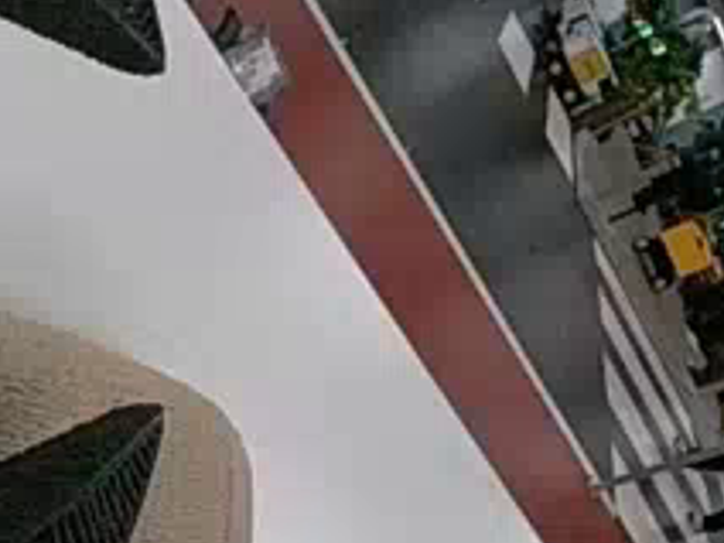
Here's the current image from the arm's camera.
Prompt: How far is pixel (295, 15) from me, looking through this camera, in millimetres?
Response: The distance between the lens and pixel (295, 15) is 2776 mm.

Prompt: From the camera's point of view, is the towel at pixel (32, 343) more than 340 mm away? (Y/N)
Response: N

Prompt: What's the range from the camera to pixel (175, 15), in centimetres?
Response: Seen from the camera, pixel (175, 15) lies at a depth of 41 cm.

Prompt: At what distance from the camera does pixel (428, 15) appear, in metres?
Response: Pixel (428, 15) is at a depth of 4.43 m.

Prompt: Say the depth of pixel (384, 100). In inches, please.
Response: Pixel (384, 100) sits 126 in from the camera.

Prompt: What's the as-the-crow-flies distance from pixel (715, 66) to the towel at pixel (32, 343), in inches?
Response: Measured in 3D, the distance from pixel (715, 66) to the towel at pixel (32, 343) is 359 in.

